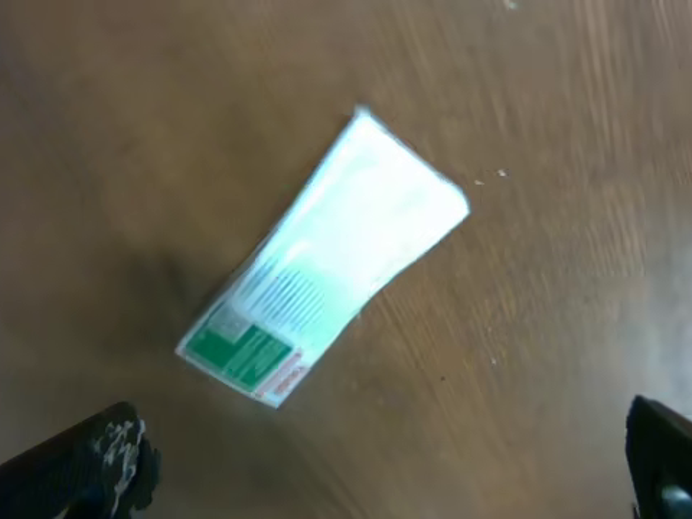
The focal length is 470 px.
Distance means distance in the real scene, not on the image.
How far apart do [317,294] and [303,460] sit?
0.438 ft

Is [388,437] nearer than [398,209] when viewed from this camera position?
No

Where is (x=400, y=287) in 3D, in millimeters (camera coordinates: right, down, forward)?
(24, 12, 207)

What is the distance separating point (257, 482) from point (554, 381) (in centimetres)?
17.5

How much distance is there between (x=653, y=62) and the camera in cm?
15.9

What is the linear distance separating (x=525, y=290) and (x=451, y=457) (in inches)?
4.41

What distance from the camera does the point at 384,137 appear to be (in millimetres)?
153

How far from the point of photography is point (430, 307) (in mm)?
212

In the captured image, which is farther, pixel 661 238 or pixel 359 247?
pixel 661 238

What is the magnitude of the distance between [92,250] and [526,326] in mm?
196

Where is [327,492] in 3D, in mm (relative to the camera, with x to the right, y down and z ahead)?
(-10, 137, 275)

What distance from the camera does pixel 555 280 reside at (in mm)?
203

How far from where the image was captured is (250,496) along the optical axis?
280 millimetres

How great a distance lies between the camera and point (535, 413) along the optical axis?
240mm

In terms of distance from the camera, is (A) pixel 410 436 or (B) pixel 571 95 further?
(A) pixel 410 436

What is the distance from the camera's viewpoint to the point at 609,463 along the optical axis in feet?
0.842

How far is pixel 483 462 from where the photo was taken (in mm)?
259

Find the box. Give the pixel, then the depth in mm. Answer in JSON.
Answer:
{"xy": [323, 260], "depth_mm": 169}
